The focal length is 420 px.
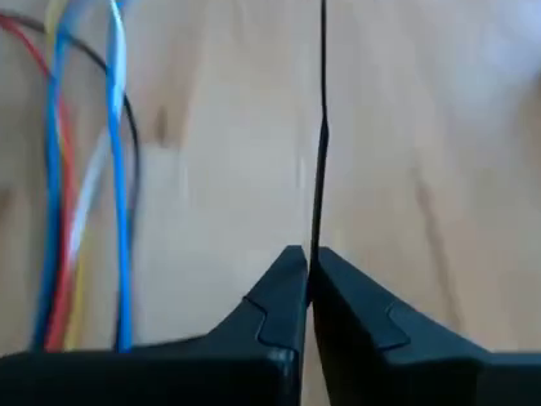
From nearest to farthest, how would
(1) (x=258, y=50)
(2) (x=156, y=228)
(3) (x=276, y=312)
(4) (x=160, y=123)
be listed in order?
(3) (x=276, y=312)
(2) (x=156, y=228)
(4) (x=160, y=123)
(1) (x=258, y=50)

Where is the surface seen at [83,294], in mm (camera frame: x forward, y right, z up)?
(126, -57, -28)

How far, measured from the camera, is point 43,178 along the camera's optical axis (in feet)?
0.492

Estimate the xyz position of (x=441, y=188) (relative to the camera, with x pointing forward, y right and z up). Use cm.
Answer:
(14.9, 6.1, 0.5)

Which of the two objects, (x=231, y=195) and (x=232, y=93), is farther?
(x=232, y=93)

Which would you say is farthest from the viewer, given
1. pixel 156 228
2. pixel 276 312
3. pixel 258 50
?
pixel 258 50

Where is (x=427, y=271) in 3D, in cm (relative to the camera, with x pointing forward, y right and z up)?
(13.2, 4.9, -2.1)

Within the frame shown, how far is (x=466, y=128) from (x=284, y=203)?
0.271ft

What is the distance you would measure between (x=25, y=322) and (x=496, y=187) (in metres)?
0.161

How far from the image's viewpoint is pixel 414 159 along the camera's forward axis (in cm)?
15.7

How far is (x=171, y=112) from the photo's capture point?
16.9 centimetres

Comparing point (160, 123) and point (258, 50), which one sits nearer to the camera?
point (160, 123)

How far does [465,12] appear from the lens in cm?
21.2

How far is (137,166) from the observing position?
6.04 inches

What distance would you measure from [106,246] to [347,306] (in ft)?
0.300

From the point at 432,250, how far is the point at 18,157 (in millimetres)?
152

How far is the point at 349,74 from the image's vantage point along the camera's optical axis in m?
0.184

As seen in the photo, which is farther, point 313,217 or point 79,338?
point 313,217

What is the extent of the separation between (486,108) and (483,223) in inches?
2.28

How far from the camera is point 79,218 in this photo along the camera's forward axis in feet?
0.462

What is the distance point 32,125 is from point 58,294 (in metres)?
0.076

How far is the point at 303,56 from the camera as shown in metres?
0.191

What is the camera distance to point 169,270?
131mm
